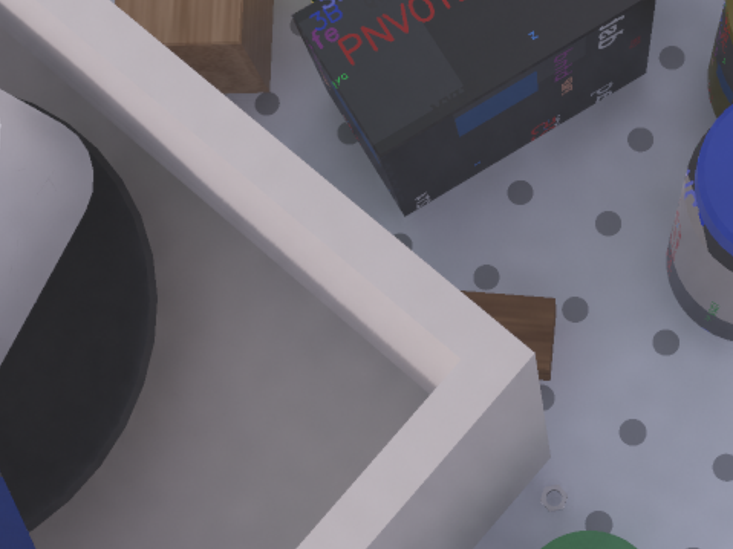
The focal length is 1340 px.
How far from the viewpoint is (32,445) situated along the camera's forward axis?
1.805ft

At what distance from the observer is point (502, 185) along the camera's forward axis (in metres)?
0.558

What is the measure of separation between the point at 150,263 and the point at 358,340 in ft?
0.294

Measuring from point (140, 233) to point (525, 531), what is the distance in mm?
190

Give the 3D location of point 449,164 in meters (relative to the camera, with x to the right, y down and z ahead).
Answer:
(0.033, -0.044, 0.533)

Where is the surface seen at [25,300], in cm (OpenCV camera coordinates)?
(-12.4, 1.0, 49.9)

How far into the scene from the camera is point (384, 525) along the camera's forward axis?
0.312 m

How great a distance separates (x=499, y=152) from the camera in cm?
55.1

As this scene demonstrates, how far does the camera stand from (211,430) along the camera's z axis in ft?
1.798

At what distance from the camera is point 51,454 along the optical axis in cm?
54.2

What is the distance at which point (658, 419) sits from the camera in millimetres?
525

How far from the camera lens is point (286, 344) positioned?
1.812 ft

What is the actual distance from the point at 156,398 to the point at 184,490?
0.040 meters

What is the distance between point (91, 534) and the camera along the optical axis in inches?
21.46

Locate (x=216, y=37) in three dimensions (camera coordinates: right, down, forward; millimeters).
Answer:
(-59, -94, 536)
